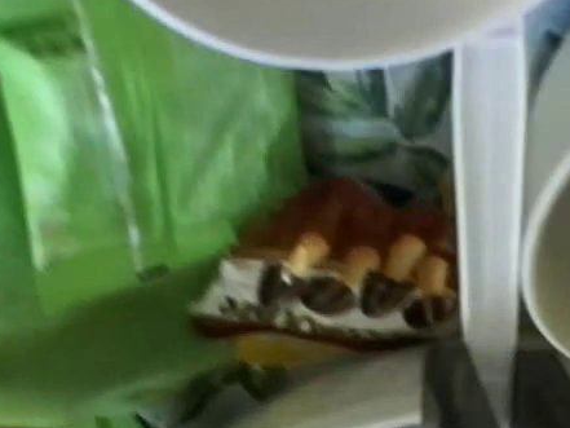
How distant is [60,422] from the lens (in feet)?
1.001

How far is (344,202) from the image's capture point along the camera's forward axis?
0.950 ft

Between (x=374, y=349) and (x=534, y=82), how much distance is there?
111 mm

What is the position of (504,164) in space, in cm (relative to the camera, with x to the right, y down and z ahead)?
(3.6, -0.8, 15.4)

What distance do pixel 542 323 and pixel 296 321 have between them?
0.092 meters

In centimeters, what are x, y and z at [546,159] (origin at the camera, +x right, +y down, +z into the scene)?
(6.1, -1.3, 22.0)

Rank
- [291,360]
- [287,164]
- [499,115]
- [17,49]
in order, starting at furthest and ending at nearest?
[291,360] > [287,164] > [17,49] > [499,115]

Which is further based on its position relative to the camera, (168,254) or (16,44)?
(168,254)

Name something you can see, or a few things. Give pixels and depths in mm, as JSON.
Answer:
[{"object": "white plastic knife", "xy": [487, 195], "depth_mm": 157}]

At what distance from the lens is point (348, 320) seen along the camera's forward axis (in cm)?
30.8

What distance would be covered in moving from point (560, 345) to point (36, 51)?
153 millimetres

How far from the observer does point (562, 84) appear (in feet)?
0.778

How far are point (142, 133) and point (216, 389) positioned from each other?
129mm

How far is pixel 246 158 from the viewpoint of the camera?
27.2cm

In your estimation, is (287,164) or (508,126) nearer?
(508,126)

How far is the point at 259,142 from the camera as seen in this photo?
27.1 cm

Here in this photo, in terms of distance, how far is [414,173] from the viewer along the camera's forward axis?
0.296m

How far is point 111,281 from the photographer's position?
0.946 feet
